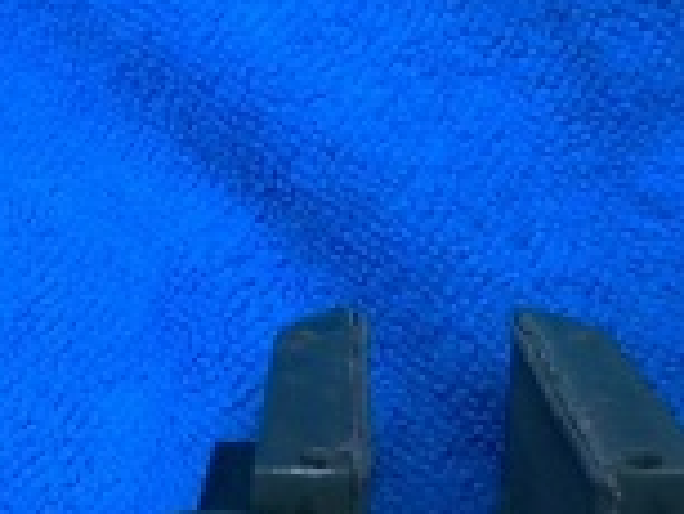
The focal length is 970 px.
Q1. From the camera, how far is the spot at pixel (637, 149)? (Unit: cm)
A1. around 10.7 centimetres

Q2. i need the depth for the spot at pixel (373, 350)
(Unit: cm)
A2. around 10.2 centimetres

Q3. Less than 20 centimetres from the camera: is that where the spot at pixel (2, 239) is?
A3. yep

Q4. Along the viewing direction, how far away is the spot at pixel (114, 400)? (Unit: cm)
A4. around 10.0 centimetres

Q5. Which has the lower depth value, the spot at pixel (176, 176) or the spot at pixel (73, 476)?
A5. the spot at pixel (73, 476)

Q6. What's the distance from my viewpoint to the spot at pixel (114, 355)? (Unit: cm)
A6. around 10.2 centimetres

